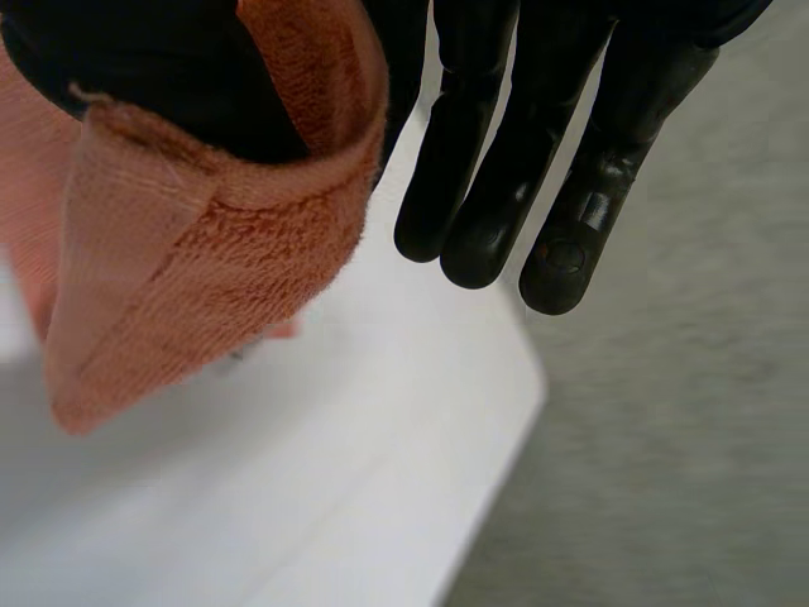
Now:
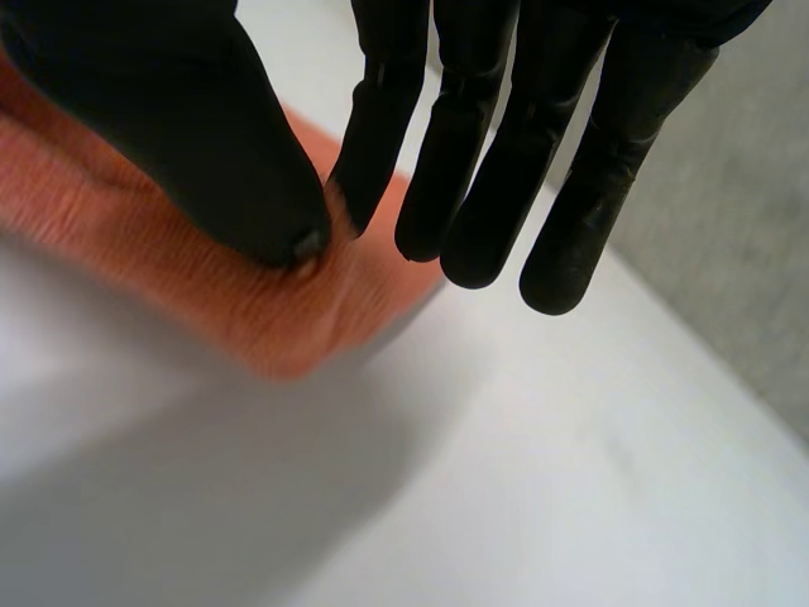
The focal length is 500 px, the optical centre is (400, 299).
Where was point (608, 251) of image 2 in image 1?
hidden
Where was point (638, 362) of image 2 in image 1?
[408, 273]
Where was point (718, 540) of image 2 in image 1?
[390, 395]
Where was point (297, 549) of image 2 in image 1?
[36, 315]
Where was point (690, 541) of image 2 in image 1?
[363, 389]
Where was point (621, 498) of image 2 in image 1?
[317, 351]
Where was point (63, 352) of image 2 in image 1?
out of view
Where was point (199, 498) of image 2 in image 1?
out of view
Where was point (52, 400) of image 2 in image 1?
out of view
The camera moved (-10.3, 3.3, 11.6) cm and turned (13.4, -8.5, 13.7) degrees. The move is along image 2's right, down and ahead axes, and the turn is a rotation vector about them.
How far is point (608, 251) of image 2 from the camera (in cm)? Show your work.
Match in image 1: hidden, so can't triangulate
Estimated depth ~ 62.0 cm
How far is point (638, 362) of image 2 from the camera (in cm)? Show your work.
Match in image 1: (408, 273)
Lens distortion: small
Without the rotation = (408, 273) rotated by (-13.4, 8.5, -13.7) degrees = (491, 380)
Shift in x = 491 - 638 = -147 px
Pixels from centre = 491 - 400 = 91 px
Depth = (focal length * move right - pixels from centre * move ahead) / shift = (500 * (-10.3) - 91 * 11.6) / (-147) = (-5150 - 1055.6) / (-147) = -6205.6 / (-147) = 42.2 cm
